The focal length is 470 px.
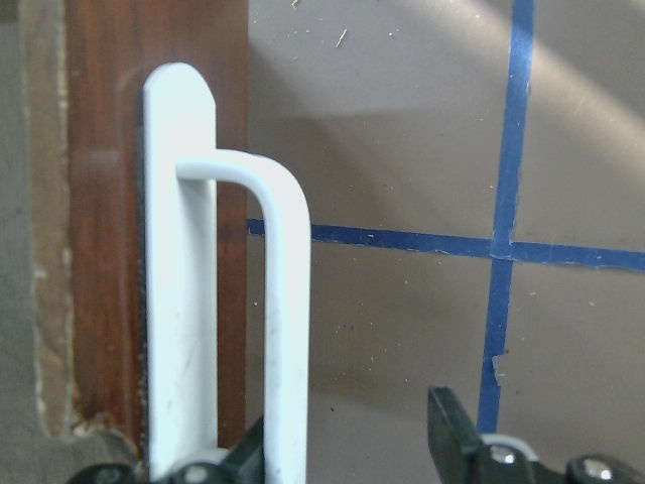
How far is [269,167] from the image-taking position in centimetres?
12.2

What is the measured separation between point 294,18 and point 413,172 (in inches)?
4.42

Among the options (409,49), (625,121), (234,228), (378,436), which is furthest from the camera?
(378,436)

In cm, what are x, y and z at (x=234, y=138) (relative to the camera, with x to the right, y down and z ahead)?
(-3.4, -4.0, 17.7)

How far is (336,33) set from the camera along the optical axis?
257 mm

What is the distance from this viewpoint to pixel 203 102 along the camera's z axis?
0.14m

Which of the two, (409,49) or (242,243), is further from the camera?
(409,49)

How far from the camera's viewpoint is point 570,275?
22.3 cm

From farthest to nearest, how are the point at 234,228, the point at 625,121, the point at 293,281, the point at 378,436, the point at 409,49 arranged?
the point at 378,436, the point at 409,49, the point at 625,121, the point at 234,228, the point at 293,281

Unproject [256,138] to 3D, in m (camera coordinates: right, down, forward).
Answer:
(-0.040, -0.063, 0.281)

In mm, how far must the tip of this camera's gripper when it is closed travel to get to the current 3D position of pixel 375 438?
121

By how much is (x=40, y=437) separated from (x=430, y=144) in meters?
0.23

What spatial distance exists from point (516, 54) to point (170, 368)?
8.15 inches

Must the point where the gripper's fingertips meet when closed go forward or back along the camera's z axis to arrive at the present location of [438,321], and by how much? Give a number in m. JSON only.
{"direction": "forward", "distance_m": 0.088}

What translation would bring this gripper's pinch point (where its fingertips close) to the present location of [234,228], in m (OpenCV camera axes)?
(-0.046, -0.064, 0.018)

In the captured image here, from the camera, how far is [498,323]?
0.779 ft

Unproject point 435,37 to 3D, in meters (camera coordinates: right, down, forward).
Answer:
(0.057, -0.105, 0.237)

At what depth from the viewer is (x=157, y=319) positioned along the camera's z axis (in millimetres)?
123

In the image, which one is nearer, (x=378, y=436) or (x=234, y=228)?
(x=234, y=228)

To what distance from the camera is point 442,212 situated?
24.3cm

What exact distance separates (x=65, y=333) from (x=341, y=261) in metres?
0.17

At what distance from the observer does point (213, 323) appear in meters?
0.14

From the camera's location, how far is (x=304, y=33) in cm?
26.4

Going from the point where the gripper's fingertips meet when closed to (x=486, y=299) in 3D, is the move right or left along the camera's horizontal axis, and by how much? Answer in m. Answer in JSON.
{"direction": "right", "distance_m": 0.071}

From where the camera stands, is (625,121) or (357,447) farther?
(357,447)

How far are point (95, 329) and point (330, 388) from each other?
0.18 meters

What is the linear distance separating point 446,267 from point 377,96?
0.10 m
